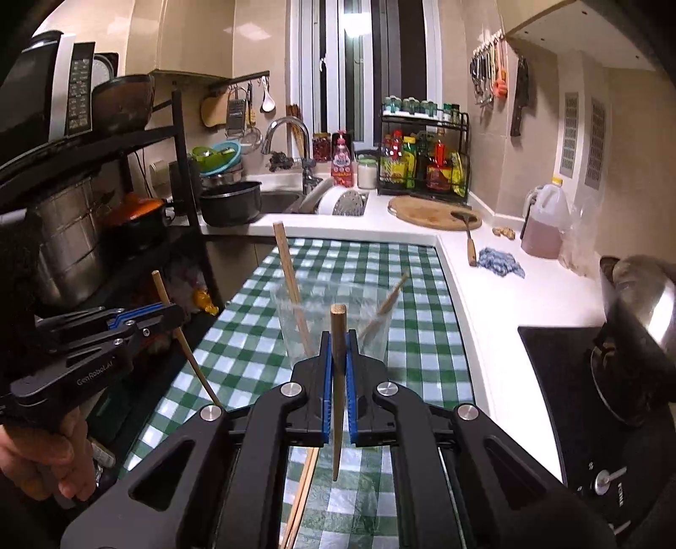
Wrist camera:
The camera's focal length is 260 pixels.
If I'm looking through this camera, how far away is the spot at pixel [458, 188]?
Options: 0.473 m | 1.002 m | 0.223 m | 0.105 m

1.002 m

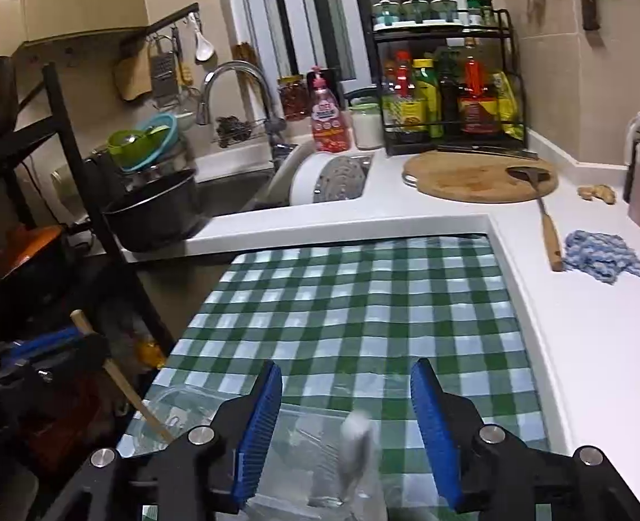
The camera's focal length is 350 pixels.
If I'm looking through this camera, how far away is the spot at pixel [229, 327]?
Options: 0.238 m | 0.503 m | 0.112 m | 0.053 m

0.503 m

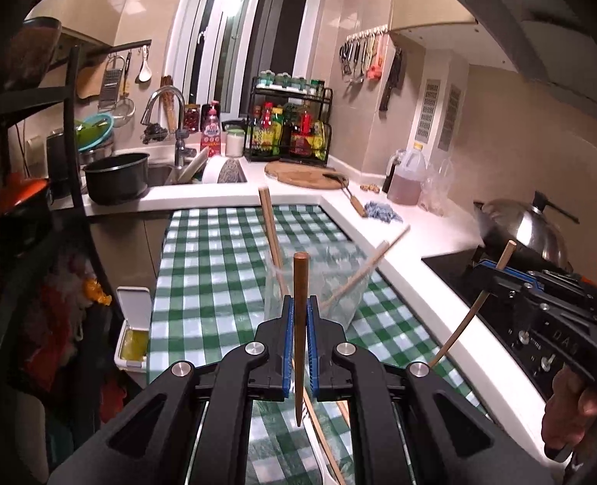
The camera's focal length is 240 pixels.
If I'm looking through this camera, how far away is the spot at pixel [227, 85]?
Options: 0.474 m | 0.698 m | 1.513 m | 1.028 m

1.028 m

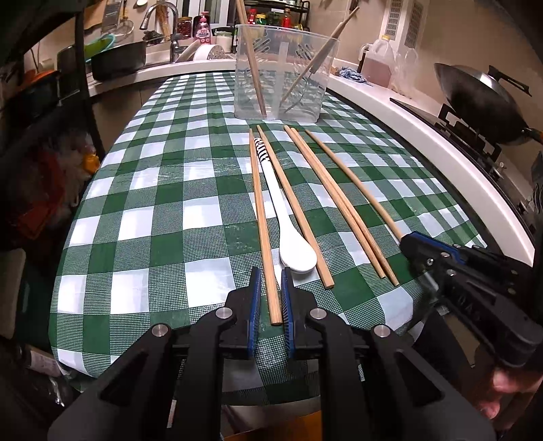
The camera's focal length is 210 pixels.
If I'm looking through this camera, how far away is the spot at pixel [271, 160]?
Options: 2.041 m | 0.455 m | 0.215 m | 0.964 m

0.215 m

